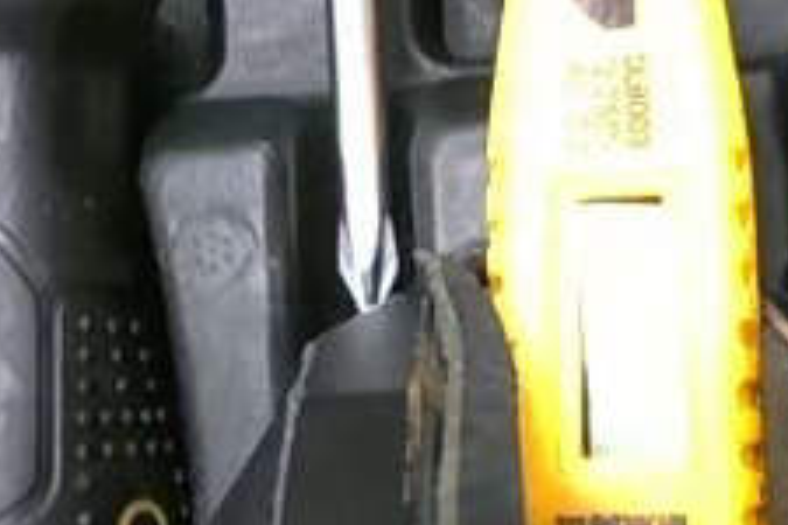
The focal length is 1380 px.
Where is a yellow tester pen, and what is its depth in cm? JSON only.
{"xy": [628, 316], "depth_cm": 9.1}
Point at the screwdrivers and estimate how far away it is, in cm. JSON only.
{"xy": [1, 456], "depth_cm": 9.6}
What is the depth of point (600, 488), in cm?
8.8
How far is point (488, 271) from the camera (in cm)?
9.3
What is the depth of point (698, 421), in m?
0.089
